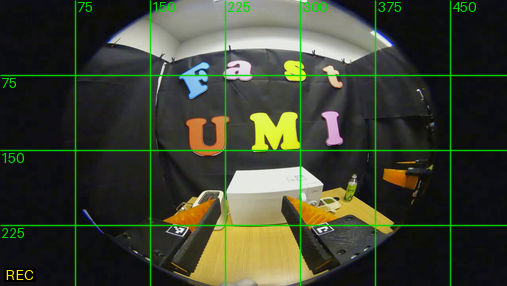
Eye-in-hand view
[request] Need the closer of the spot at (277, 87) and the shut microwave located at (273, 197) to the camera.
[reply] the shut microwave located at (273, 197)
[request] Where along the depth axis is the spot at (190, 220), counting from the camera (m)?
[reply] approximately 0.087m
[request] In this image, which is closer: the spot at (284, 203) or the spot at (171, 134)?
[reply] the spot at (284, 203)
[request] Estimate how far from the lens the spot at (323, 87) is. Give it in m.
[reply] approximately 0.787m
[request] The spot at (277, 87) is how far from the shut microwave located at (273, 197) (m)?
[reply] approximately 0.788m
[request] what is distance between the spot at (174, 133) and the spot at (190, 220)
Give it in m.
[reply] approximately 0.826m
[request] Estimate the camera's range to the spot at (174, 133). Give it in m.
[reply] approximately 0.741m
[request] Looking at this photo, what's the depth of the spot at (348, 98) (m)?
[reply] approximately 0.751m
